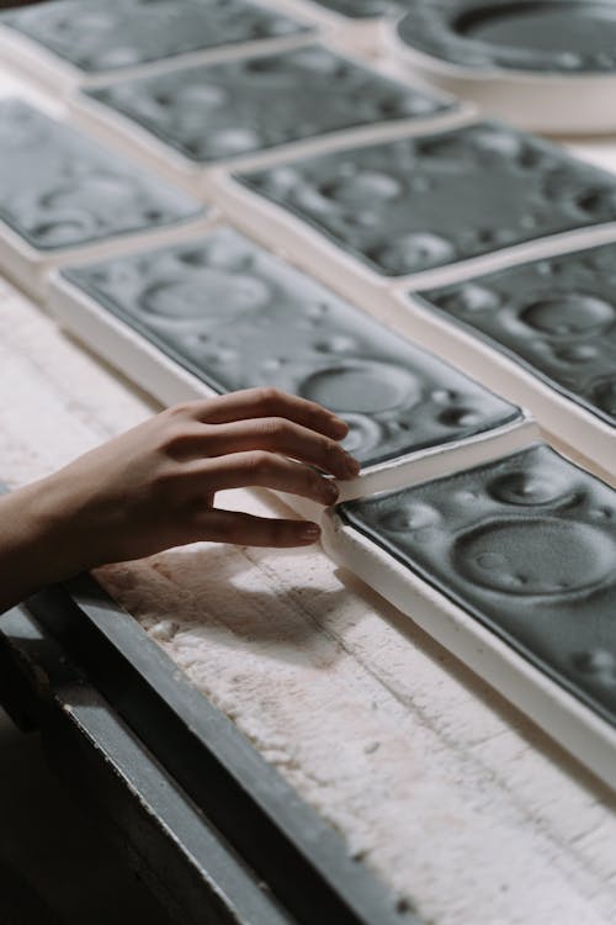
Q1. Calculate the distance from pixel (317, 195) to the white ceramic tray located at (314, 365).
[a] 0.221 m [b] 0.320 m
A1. [a]

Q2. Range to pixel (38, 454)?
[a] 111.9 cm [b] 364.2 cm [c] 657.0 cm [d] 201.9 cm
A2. [a]

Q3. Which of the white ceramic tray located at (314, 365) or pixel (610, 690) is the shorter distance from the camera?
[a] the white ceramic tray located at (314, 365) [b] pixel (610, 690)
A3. [b]

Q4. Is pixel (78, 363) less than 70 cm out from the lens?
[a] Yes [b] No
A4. [b]

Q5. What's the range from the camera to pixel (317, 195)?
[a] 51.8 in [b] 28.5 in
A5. [a]

